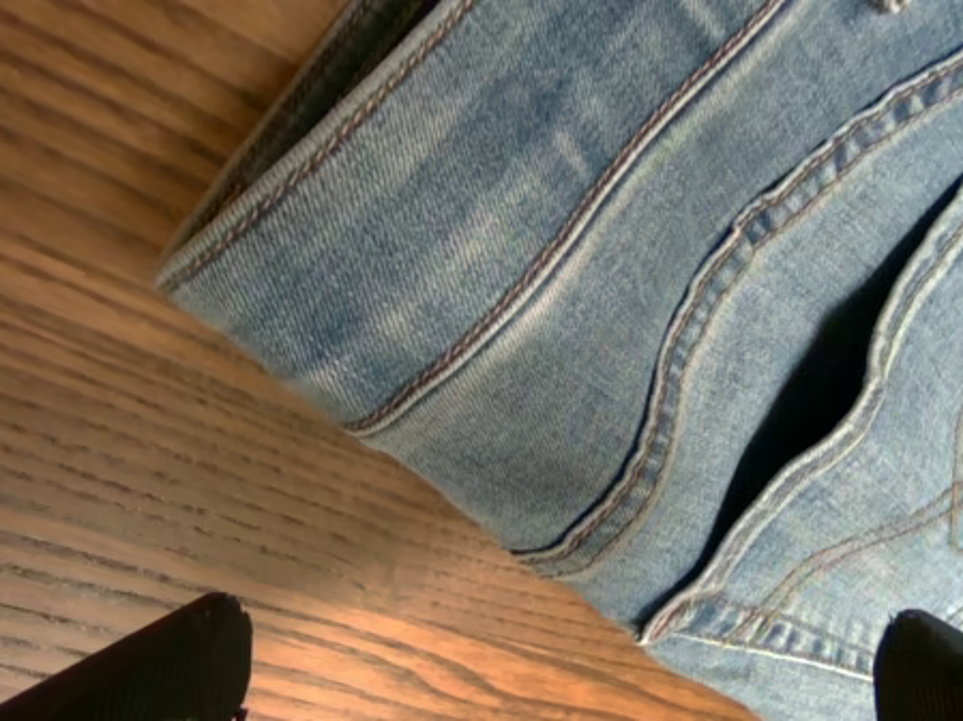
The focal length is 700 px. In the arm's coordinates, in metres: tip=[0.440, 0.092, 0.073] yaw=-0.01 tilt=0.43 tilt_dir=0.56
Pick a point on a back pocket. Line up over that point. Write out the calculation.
Back pocket: pixel (878, 533)
Spot straight below the gripper: (491, 527)
Gap right in the picture ≈ 0.104 m
Gap up in the picture ≈ -0.022 m
Picture right, in the arm's axes = (cos(yaw), sin(yaw)) = (cos(-0.01), sin(-0.01)) = (1.000, -0.010)
Picture up, in the arm's axes = (-sin(yaw), cos(yaw)) = (0.010, 1.000)
Move = gap right × picture right + gap up × picture up = 0.104 × (1.000, -0.010) + (-0.022) × (0.010, 1.000) = (0.104, -0.023) m
New position = tip + move = (0.440, 0.092) + (0.104, -0.023) = (0.544, 0.069) m
Length of the move = √(0.104² + (-0.023)²) = 0.107 m
Lined up before the move (within 0.02 m)? 0.107 ≥ 0.02, so no
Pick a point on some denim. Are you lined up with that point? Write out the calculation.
Denim: pixel (760, 277)
Spot straight below the gripper: (491, 527)
Gap right in the picture ≈ 0.062 m
Gap up in the picture ≈ 0.044 m
Picture right, in the arm's axes = (cos(yaw), sin(yaw)) = (cos(-0.01), sin(-0.01)) = (1.000, -0.010)
Picture up, in the arm's axes = (-sin(yaw), cos(yaw)) = (0.010, 1.000)
Move = gap right × picture right + gap up × picture up = 0.062 × (1.000, -0.010) + 0.044 × (0.010, 1.000) = (0.062, 0.043) m
New position = tip + move = (0.440, 0.092) + (0.062, 0.043) = (0.502, 0.135) m
Length of the move = √(0.062² + 0.043²) = 0.075 m
Lined up (within 0.02 m)? 0.075 ≥ 0.02, so no
